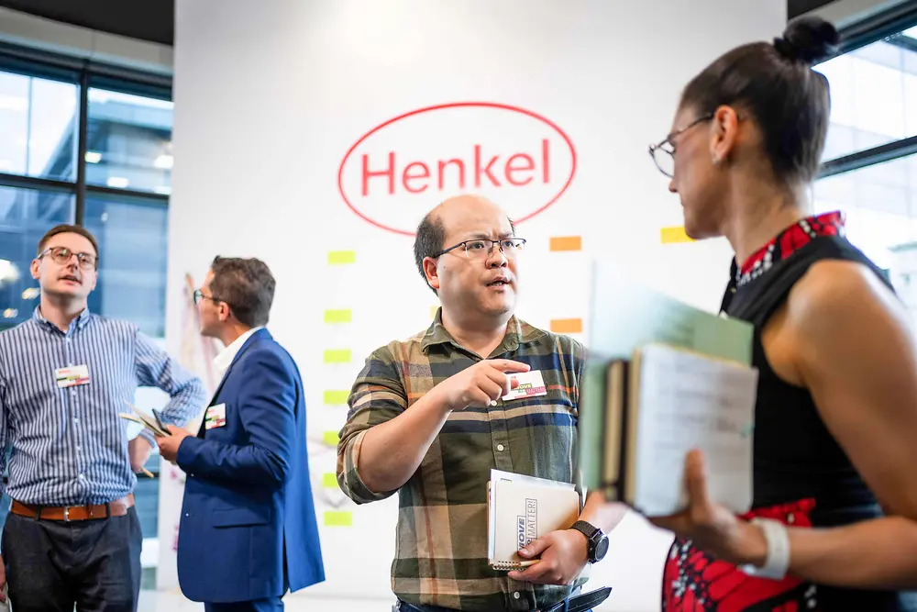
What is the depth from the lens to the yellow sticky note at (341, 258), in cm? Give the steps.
Edge pixels: (327, 258), (355, 257)
Actual size parallel to the image plane ≈ 16.4 cm
Apparent size = √((355 - 327)² + (258 - 257)²) = 28 px
Focal length ≈ 800 px
Distance from the camera = focal length × actual size / apparent size = 800 × 16.4 / 28 = 468.6 cm
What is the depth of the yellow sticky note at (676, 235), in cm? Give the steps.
Edge pixels: (660, 242), (693, 240)
Actual size parallel to the image plane ≈ 17.0 cm
Apparent size = √((693 - 660)² + (242 - 240)²) = 33 px
Distance from the camera = focal length × actual size / apparent size = 800 × 17.0 / 33 = 412.1 cm
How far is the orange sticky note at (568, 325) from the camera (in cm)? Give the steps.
Edge pixels: (549, 326), (582, 325)
Actual size parallel to the image plane ≈ 17.6 cm
Apparent size = √((582 - 549)² + (326 - 325)²) = 33 px
Distance from the camera = focal length × actual size / apparent size = 800 × 17.6 / 33 = 426.7 cm
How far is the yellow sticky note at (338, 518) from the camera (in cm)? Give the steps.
Edge pixels: (323, 518), (352, 518)
Actual size parallel to the image plane ≈ 16.4 cm
Apparent size = 352 - 323 = 29 px
Distance from the camera = focal length × actual size / apparent size = 800 × 16.4 / 29 = 452.4 cm
